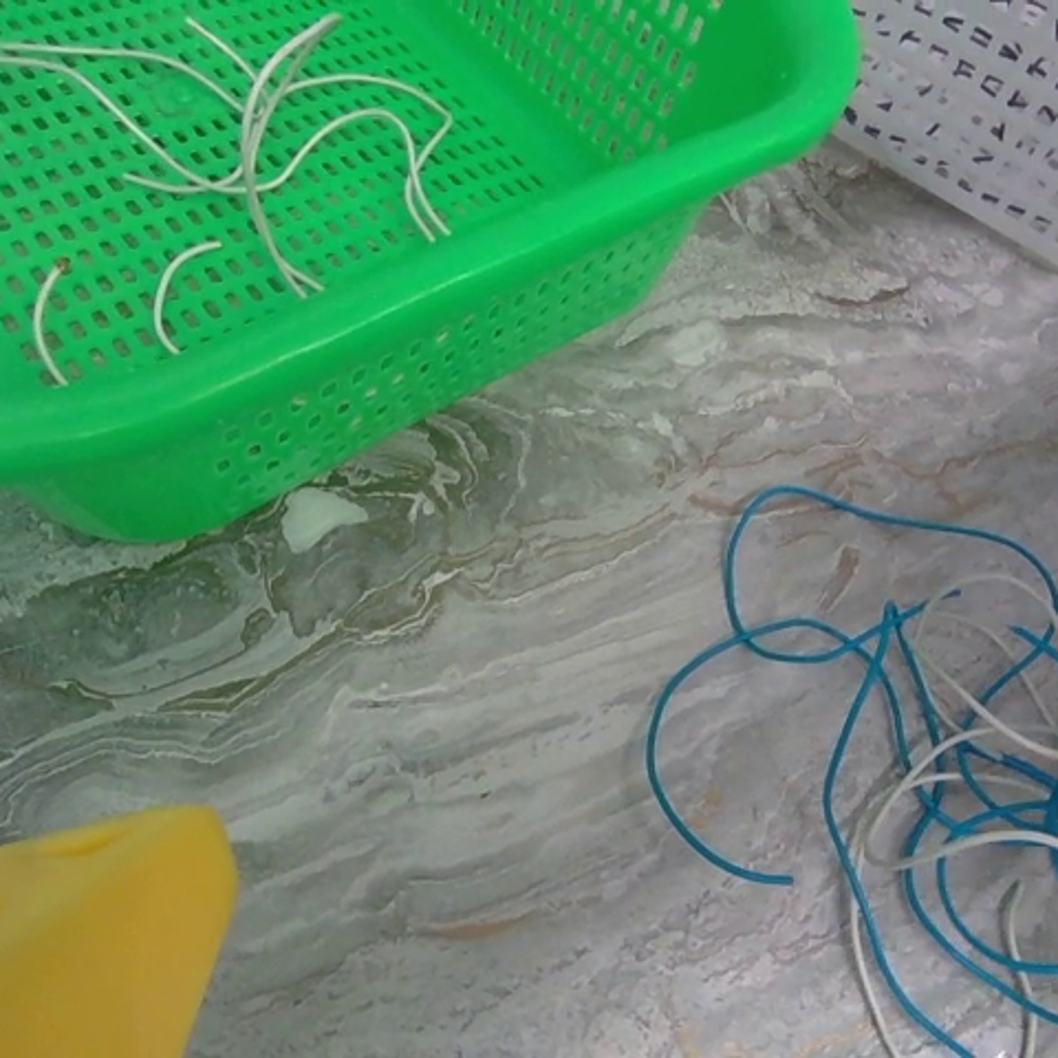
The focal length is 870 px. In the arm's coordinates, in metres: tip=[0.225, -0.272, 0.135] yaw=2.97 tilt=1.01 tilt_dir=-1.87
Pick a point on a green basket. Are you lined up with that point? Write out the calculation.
Green basket: at (609, 115)
Going straight down, the gripper lands at: (549, 960)
Gap right in the image ≈ 0.000 m
Gap up in the image ≈ 0.253 m
Image right, in the arm's axes = (cos(yaw), sin(yaw)) = (cos(2.97), sin(2.97)) = (-0.985, 0.171)
Image up, in the arm's axes = (-sin(yaw), cos(yaw)) = (-0.171, -0.985)
Move = gap right × image right + gap up × image up = 0.000 × (-0.985, 0.171) + 0.253 × (-0.171, -0.985) = (-0.043, -0.249) m
Goal = tip + move = (0.225, -0.272) + (-0.043, -0.249) = (0.182, -0.521) m
Distance to move = √((-0.043)² + (-0.249)²) = 0.253 m
Lined up (within 0.02 m)? 0.253 ≥ 0.02, so no
